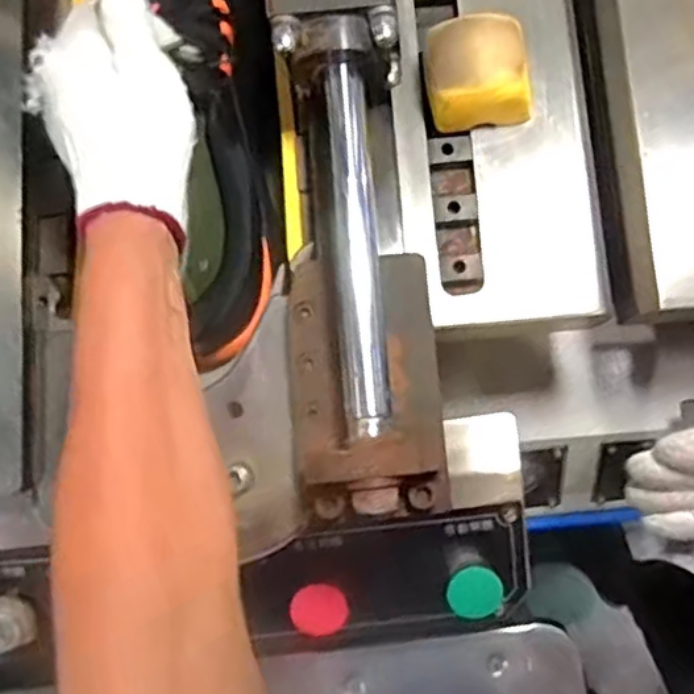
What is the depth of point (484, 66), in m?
0.482
